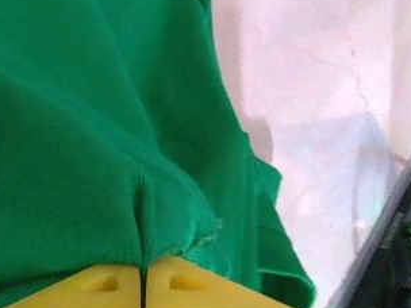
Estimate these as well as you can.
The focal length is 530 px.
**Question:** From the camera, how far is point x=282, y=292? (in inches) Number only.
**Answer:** 10.4

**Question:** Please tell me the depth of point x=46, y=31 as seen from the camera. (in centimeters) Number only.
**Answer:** 17.8

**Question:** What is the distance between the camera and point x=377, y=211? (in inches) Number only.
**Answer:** 16.6

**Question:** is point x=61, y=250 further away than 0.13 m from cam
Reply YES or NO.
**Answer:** NO

